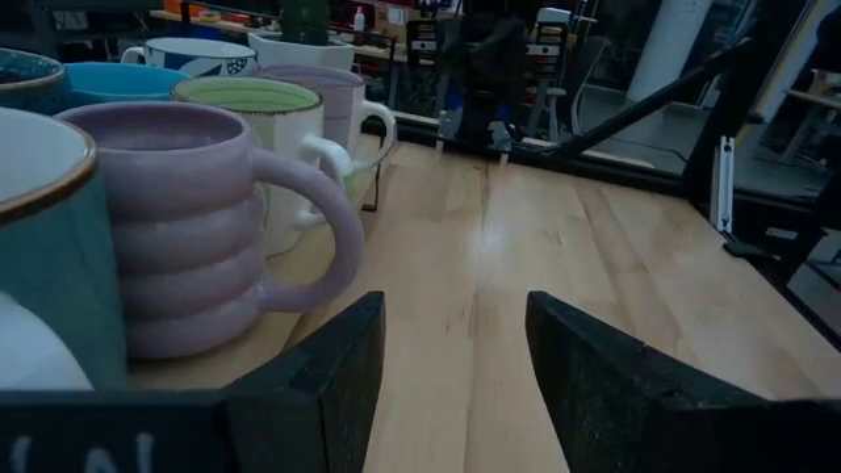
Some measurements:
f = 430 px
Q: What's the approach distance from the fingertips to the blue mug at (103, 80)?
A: 8.5 inches
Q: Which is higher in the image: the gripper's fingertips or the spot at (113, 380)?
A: The gripper's fingertips
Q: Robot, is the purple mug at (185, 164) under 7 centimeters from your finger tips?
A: No
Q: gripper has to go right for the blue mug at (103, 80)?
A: No
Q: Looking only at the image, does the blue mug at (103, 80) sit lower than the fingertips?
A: No
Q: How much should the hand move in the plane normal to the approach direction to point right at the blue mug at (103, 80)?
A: Left 9.2 inches, up 2.4 inches
